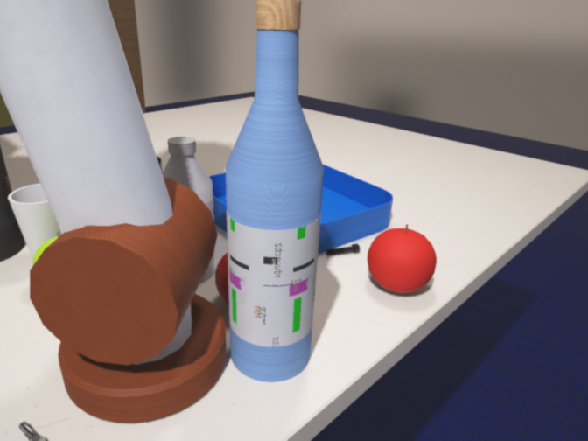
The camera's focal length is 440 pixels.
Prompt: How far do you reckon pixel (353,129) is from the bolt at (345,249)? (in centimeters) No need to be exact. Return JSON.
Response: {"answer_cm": 69}

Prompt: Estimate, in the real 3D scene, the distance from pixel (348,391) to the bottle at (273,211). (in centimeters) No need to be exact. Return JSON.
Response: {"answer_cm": 19}

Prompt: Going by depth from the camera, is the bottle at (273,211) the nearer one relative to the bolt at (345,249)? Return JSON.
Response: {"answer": true}

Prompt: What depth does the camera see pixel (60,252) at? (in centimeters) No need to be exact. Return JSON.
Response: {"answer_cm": 29}

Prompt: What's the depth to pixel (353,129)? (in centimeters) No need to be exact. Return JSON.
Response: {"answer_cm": 122}

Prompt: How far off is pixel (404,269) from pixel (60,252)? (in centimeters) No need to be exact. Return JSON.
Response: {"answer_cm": 34}

